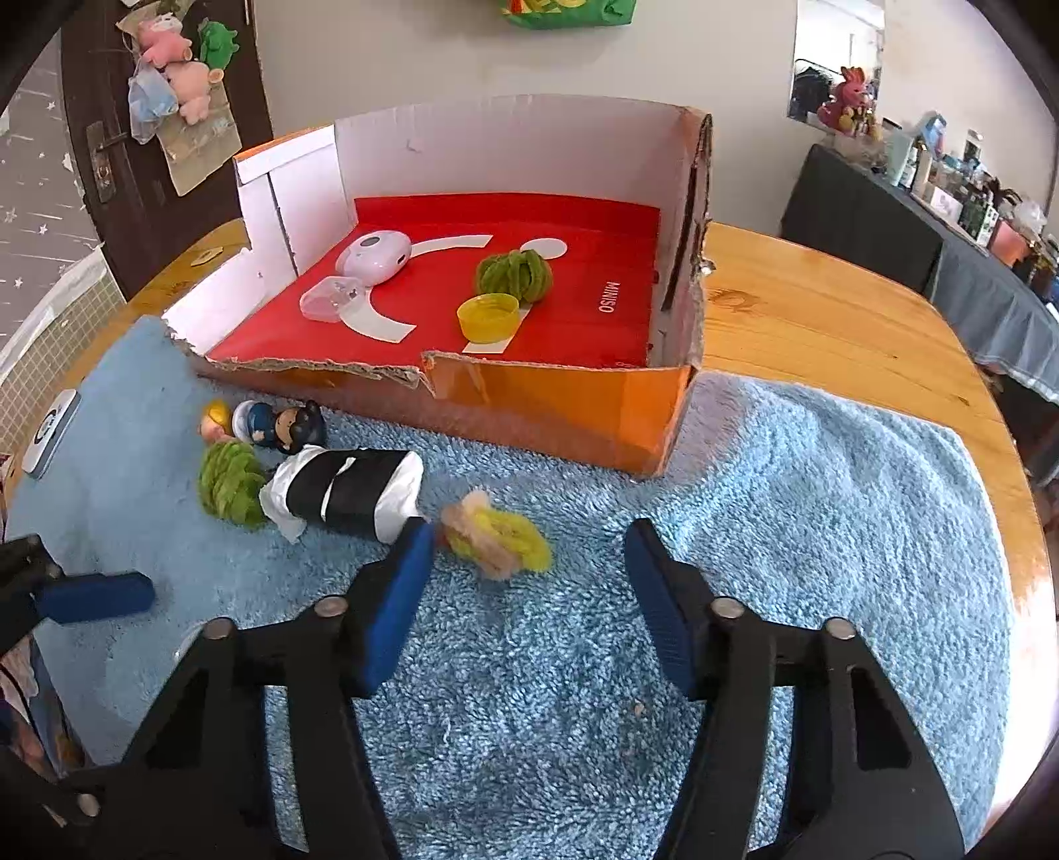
Is the measured width of the yellow cap @ <488, 317> below 6.7 cm? (Y/N) Answer: Y.
Toward the white gadget, does the box @ <563, 403> need to move up or down in the image? Answer: Up.
As the image shows it, is the white gadget left or right of the box @ <563, 403>? Answer: Left.
From the yellow cap @ <488, 317>, in which camera directions and by how much does the box @ <563, 403> lie? Left/right, up/down, forward/back please. Answer: 2.9 cm to the right, 4.5 cm down and 7.5 cm back.
When the box @ <563, 403> is moved over to the white gadget, does it end up farther from the camera or closer to it? Answer: Farther.
